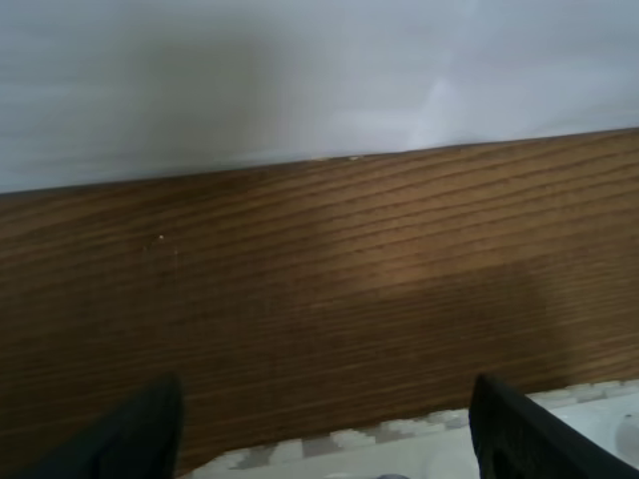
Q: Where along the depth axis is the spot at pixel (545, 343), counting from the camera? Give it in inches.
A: approx. 8.8 inches
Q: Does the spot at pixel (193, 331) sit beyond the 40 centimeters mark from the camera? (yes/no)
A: no
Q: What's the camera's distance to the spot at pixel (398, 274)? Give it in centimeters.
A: approx. 23.4 centimeters
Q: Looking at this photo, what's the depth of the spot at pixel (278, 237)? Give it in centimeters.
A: approx. 23.9 centimeters
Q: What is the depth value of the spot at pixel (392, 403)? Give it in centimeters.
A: approx. 20.8 centimeters
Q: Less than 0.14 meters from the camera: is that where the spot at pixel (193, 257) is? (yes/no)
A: no
